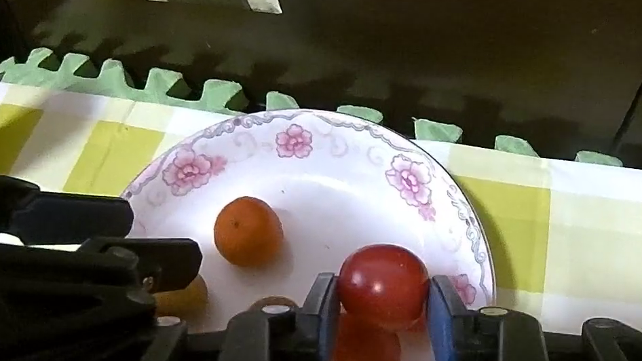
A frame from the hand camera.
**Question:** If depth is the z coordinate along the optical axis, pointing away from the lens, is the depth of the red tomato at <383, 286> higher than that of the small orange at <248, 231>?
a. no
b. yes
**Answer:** a. no

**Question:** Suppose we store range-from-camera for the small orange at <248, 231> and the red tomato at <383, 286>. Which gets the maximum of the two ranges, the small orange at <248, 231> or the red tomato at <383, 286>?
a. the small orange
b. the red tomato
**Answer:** a. the small orange

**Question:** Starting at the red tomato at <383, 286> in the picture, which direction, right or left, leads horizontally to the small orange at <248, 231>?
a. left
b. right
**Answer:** a. left

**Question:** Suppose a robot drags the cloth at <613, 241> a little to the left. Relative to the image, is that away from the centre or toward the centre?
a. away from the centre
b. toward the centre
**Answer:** b. toward the centre

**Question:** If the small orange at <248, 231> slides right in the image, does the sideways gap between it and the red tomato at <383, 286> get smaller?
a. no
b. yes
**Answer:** b. yes

